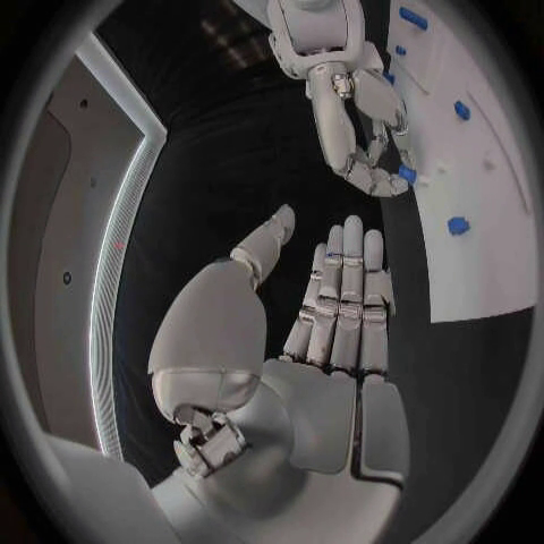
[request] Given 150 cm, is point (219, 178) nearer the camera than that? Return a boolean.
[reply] true
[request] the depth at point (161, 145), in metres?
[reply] 1.096 m
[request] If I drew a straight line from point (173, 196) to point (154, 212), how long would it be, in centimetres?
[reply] 20.4 cm
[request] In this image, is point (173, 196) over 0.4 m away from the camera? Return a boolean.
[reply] true
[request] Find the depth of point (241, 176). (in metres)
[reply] 0.775 m
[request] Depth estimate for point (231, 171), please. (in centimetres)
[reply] 80.0 cm
